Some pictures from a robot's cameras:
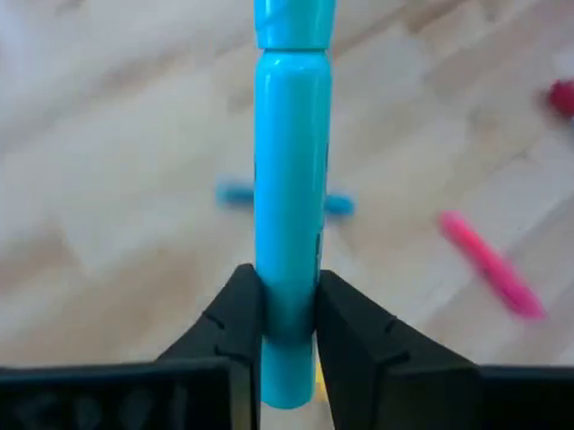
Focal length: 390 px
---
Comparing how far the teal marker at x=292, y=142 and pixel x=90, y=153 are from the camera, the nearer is the teal marker at x=292, y=142.
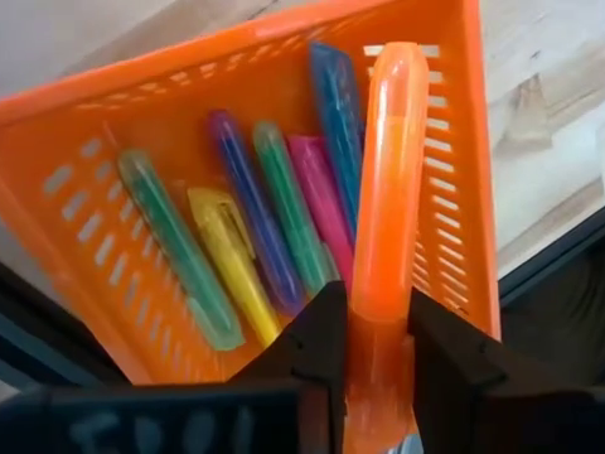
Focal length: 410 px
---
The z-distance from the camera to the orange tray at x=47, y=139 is 0.10 m.
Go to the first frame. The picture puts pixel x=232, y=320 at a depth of 0.07 m.
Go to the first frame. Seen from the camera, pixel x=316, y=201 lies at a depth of 0.09 m.
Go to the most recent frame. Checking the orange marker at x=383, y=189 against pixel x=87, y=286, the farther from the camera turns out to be pixel x=87, y=286.
